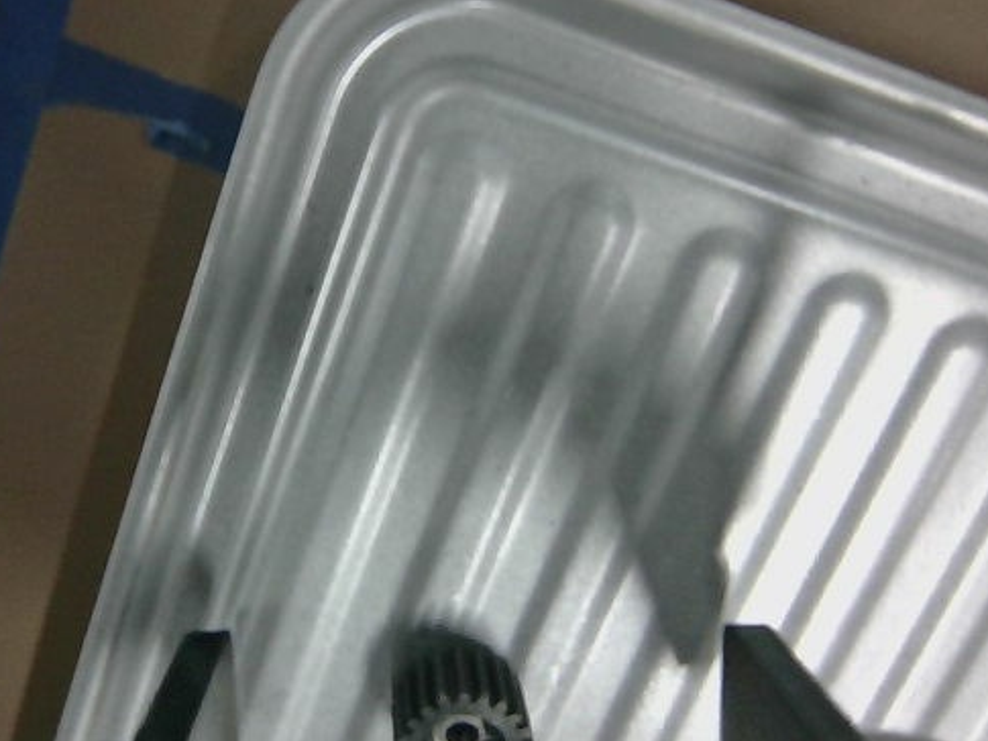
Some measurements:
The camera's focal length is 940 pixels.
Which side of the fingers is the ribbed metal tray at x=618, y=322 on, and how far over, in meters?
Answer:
0.019 m right
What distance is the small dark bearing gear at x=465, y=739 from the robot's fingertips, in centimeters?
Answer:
1.4 cm
